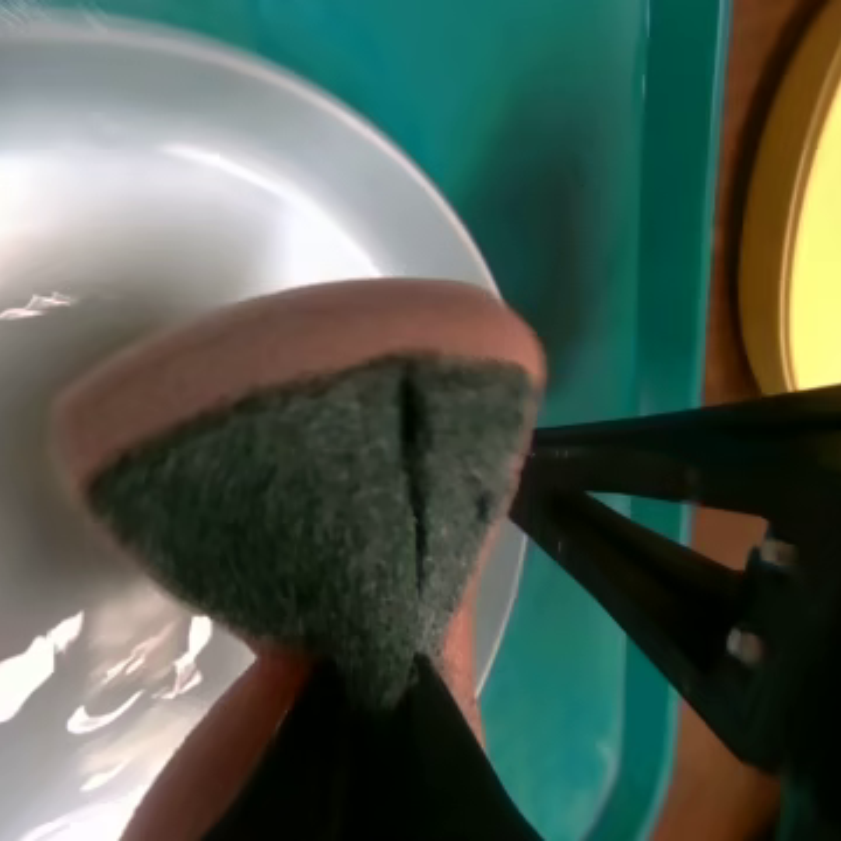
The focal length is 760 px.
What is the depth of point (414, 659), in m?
0.09
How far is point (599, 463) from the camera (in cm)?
15.6
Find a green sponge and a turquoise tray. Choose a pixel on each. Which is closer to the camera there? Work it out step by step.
Green sponge: at (304, 510), depth ~ 9.0 cm
Turquoise tray: at (543, 96), depth ~ 17.8 cm
Depths: 9.0 < 17.8
Closer: green sponge
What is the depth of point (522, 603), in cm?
22.7
